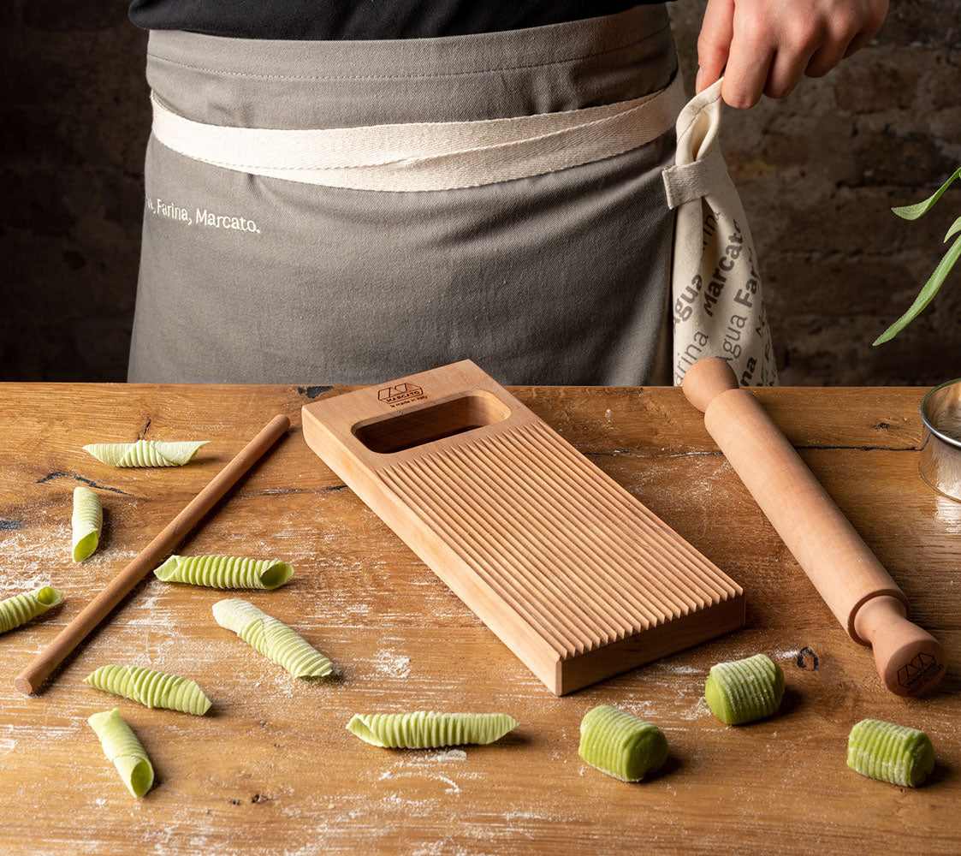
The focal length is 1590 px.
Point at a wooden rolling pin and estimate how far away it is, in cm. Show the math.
Pixel: (815, 530)
Edge pixels: (695, 363), (928, 689)
Span in pixels = sqrt((928 - 695)**2 + (689 - 363)**2) = 401 px
Actual span ~ 18.3 cm
Depth = focal length * actual span / span in pixels = 1590 * 18.3 / 401 = 72.6 cm
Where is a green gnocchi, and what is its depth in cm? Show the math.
Pixel: (429, 728)
Edge pixels: (348, 730), (515, 726)
Span in pixels = sqrt((515 - 348)**2 + (730 - 726)**2) = 167 px
Actual span ~ 6.7 cm
Depth = focal length * actual span / span in pixels = 1590 * 6.7 / 167 = 63.8 cm
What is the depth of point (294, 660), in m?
0.67
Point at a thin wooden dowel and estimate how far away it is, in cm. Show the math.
Pixel: (148, 559)
Edge pixels: (20, 690), (287, 419)
Span in pixels = sqrt((287 - 20)**2 + (690 - 419)**2) = 380 px
Actual span ~ 17.7 cm
Depth = focal length * actual span / span in pixels = 1590 * 17.7 / 380 = 74.1 cm
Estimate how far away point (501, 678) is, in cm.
67.8
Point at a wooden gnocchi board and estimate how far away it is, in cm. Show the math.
Pixel: (522, 526)
Edge pixels: (329, 398), (691, 644)
Span in pixels = sqrt((691 - 329)**2 + (644 - 398)**2) = 438 px
Actual span ~ 20.1 cm
Depth = focal length * actual span / span in pixels = 1590 * 20.1 / 438 = 73.0 cm
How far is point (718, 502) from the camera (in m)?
0.79
